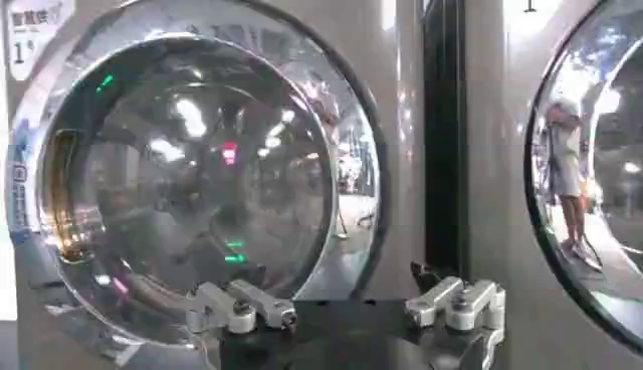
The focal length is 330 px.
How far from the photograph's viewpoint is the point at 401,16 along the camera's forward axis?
474 mm

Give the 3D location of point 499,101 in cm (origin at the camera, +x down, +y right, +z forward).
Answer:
(-12.2, 23.5, 44.6)

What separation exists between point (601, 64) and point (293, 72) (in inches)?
16.05

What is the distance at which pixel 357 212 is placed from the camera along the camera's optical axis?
477 millimetres

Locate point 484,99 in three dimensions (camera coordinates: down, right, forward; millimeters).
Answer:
(-126, 218, 452)

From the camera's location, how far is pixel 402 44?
1.581 feet

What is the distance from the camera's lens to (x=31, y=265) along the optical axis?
1.723ft

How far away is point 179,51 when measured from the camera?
521 millimetres

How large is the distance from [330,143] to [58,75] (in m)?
0.441

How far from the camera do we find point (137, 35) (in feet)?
1.666

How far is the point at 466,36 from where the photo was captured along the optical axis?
45.7 cm

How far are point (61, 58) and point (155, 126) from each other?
6.40 inches

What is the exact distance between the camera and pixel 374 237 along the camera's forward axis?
47.8 centimetres

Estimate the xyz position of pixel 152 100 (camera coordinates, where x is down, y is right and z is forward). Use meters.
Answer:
(-0.155, -0.294, 0.562)

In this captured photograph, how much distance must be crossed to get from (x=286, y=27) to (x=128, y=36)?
24.9cm

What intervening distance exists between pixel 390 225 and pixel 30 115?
58.9 centimetres

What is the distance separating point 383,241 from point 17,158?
0.590 metres

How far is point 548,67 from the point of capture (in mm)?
435
